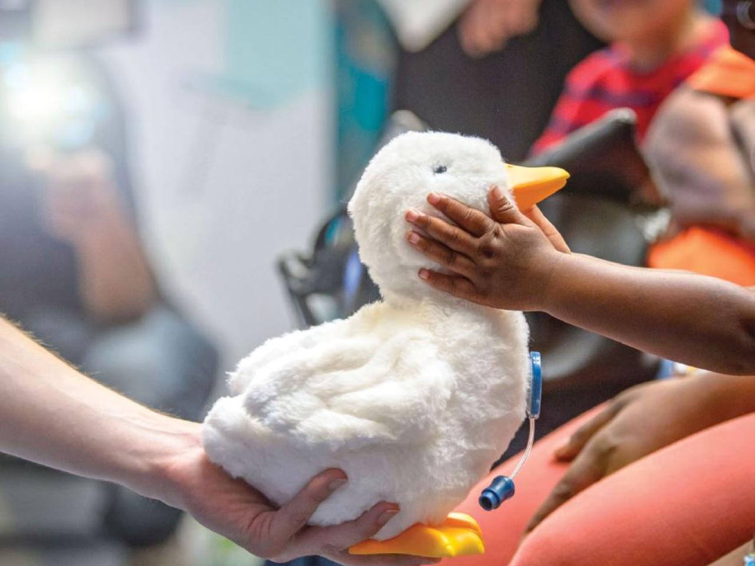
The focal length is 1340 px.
What's the 3D distance the plush duck toy seen at [391, 371] to the blue tube connector seen at [534, 385]? 11.7 centimeters
how far away is the plush duck toy from the camera in this shot 84.4 centimeters
Tell me if point [477, 372] is beyond 200 centimeters from the camera. no
Camera-to-point [623, 325] range? 87.8 centimeters
Please estimate how far point [477, 372] lies from point [482, 271]. 6.6 centimeters
Depth reading at the blue tube connector seen at [534, 385]? 90.6 centimeters
I need to know: is point [470, 330] over 100 centimeters from the camera? no
